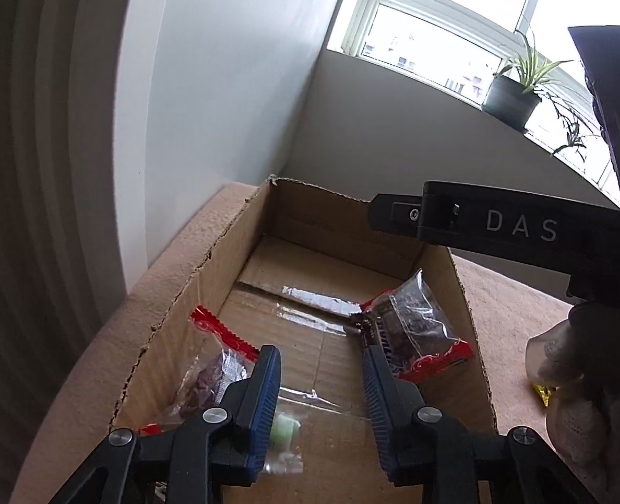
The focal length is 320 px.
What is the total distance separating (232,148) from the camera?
0.378m

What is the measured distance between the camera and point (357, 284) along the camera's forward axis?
28.5 centimetres

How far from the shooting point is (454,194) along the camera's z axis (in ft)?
0.303

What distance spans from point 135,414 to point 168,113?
0.195 m

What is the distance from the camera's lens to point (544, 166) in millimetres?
678

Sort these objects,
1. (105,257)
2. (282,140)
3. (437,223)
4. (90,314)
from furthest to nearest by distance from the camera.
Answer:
(282,140) → (90,314) → (105,257) → (437,223)

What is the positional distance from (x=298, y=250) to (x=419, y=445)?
0.245 m

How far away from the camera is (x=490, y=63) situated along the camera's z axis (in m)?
1.157

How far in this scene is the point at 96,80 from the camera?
0.396 feet

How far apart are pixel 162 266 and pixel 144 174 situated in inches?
3.18

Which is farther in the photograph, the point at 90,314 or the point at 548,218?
the point at 90,314

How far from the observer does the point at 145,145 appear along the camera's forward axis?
189 millimetres

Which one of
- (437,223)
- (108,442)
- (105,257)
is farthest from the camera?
(105,257)

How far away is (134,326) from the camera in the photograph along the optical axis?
19.2 cm

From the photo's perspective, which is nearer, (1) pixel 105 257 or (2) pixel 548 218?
(2) pixel 548 218

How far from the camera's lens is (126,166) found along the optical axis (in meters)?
0.165

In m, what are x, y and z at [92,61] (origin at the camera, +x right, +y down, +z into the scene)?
(-0.113, -0.100, 0.115)

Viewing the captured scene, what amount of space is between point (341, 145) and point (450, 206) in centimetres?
72.4

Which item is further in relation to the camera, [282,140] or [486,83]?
[486,83]

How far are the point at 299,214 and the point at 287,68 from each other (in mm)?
315

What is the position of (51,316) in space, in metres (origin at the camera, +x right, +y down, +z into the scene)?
(-0.279, 0.063, 0.256)

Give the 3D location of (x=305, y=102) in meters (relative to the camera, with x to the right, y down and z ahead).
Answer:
(-0.013, -0.365, 0.726)

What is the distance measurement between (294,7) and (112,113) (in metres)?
0.357
